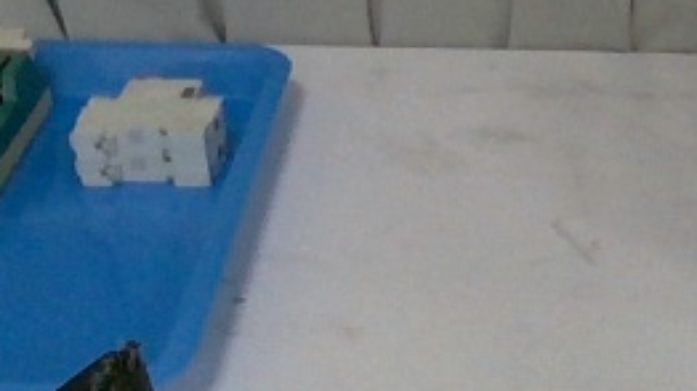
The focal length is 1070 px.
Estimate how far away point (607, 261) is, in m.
0.550
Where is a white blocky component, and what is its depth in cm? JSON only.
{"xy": [155, 134], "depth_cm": 58.2}
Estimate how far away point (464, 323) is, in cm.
50.7
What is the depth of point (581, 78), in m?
0.725
